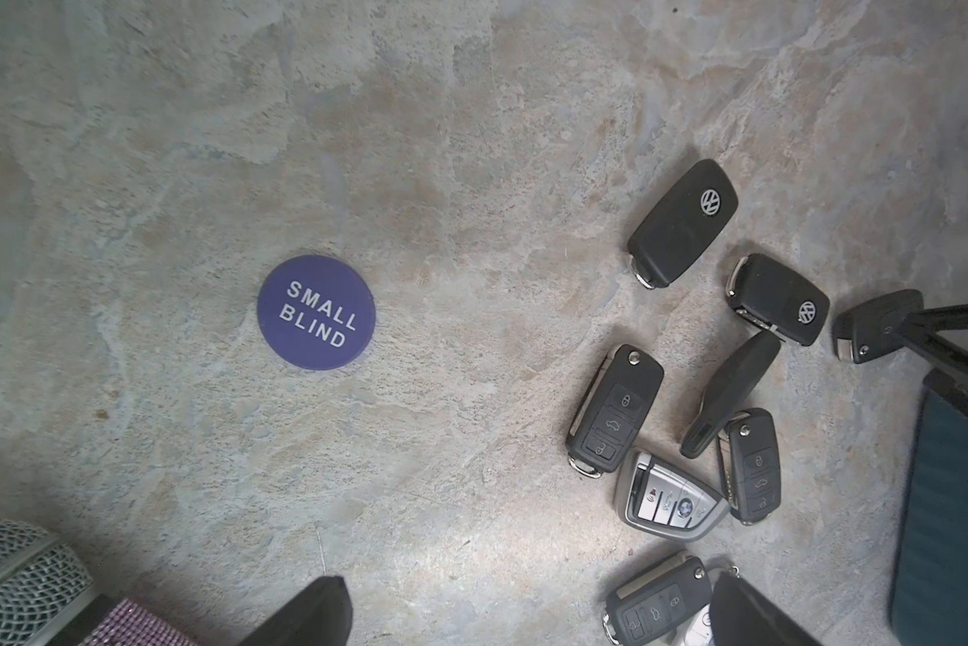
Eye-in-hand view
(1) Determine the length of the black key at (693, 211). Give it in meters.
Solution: about 0.07 meters
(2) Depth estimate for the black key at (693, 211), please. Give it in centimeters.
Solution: about 20 centimeters
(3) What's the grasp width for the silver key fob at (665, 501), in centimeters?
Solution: about 4 centimeters
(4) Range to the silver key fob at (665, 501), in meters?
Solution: about 0.22 meters
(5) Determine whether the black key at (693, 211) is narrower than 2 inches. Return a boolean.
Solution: true
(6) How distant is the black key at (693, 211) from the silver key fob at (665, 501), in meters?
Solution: about 0.15 meters
